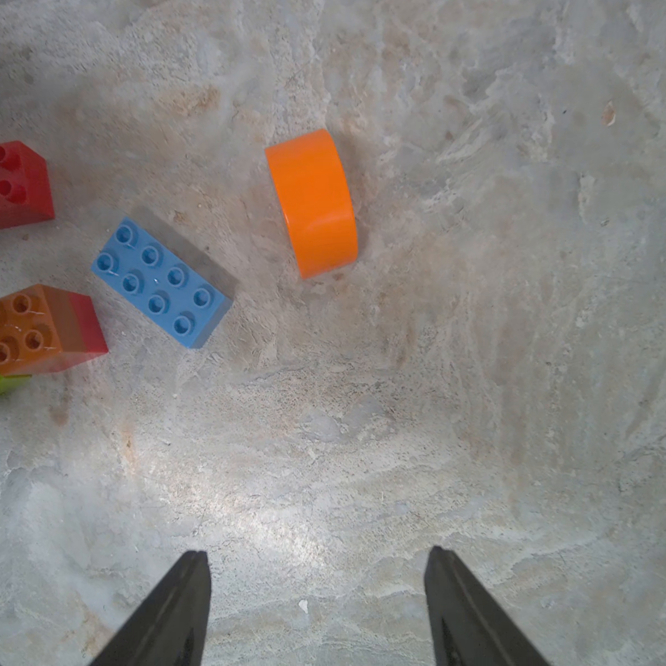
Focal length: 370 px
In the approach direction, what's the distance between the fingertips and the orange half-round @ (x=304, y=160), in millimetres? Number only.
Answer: 128
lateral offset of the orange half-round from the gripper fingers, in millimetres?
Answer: 7 to the left
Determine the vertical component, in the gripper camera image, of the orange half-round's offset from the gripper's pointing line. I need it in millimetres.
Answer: 85 up
